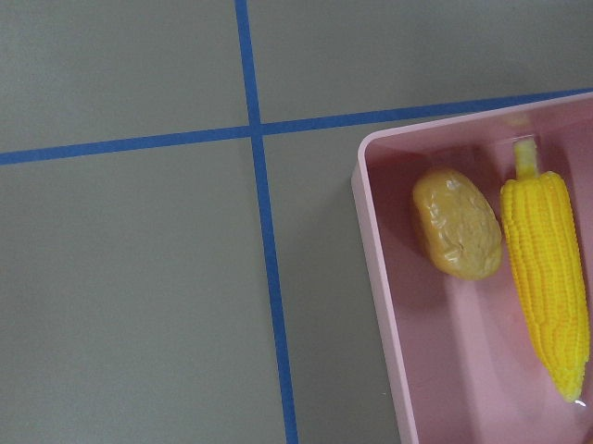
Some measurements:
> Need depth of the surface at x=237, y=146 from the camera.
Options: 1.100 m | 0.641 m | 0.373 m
0.373 m
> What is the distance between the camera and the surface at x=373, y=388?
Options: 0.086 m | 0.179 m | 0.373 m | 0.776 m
0.373 m
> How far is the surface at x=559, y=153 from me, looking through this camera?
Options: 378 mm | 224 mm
378 mm
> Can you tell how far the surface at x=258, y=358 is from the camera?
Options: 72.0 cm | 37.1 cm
37.1 cm
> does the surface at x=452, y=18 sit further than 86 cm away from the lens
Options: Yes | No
No
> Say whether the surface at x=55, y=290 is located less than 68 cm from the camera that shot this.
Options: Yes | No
Yes
